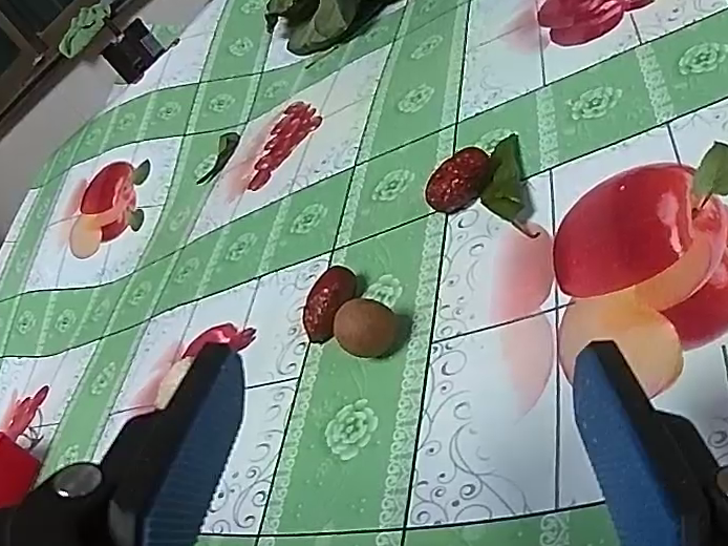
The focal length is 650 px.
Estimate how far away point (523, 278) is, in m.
0.215
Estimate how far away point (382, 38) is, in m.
0.454
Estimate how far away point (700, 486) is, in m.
0.073
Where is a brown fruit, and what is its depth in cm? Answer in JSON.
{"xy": [362, 327], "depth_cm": 21.8}
